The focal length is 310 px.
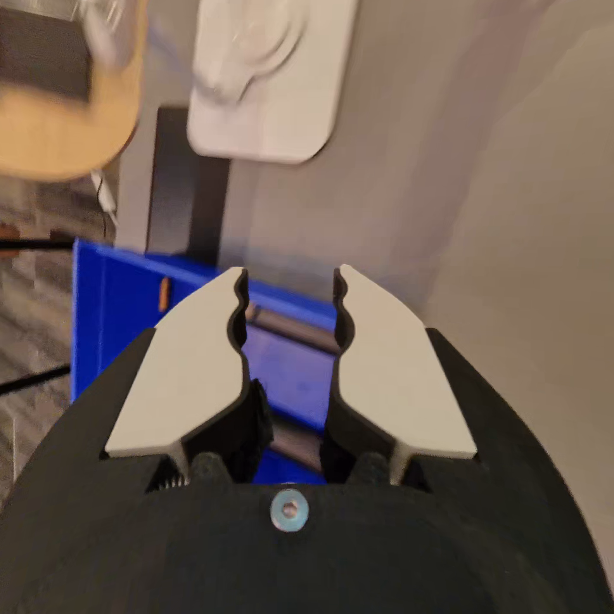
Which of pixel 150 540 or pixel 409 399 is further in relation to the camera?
pixel 409 399

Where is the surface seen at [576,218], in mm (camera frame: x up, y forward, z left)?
(58, 212, -174)

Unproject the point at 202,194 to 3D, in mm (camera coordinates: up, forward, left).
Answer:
(127, 340, 119)

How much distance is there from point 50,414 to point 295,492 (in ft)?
9.37

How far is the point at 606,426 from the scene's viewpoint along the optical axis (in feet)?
0.73

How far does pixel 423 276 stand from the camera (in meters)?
0.26

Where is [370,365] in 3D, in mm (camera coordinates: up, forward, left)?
(-15, 81, -16)

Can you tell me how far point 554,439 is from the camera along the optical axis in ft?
0.78

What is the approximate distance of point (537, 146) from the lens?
0.21 m

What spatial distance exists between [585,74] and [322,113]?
0.17 metres

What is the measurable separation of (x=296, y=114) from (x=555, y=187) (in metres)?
0.21

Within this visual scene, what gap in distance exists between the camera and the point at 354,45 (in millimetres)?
250

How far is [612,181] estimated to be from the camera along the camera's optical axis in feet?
0.66

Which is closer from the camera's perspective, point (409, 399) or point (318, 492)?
point (318, 492)

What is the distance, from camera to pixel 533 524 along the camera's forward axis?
0.05 metres

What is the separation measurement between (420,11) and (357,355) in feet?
0.92

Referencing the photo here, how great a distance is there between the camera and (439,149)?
23.8 cm

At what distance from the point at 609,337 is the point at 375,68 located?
10.04 inches

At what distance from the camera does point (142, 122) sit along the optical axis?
1.190 feet

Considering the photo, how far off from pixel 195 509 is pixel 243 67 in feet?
1.16

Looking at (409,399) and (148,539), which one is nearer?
(148,539)
